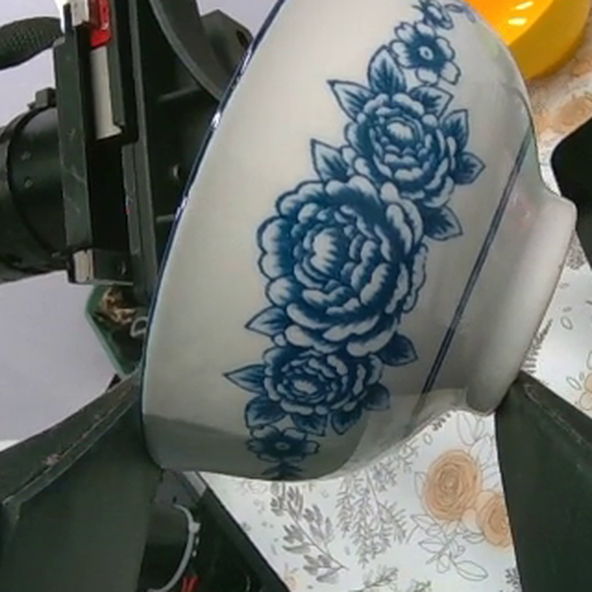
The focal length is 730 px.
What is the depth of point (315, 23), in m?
0.104
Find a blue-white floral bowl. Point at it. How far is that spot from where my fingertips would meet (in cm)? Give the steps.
Where the fingertips would meet: at (332, 388), depth ~ 14.9 cm
Blue-white floral bowl: at (369, 245), depth ~ 10.7 cm
Forward = object depth - fingertip depth = 10.7 - 14.9 = -4.2 cm
Right of the fingertips ~ 0.6 cm
Down from the fingertips ~ -2.6 cm
Total distance = sqrt(forward**2 + right**2 + down**2) = sqrt((-4.2)**2 + 0.6**2 + (-2.6)**2) = 5.0 cm
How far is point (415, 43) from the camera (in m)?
0.109
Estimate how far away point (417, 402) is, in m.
0.122
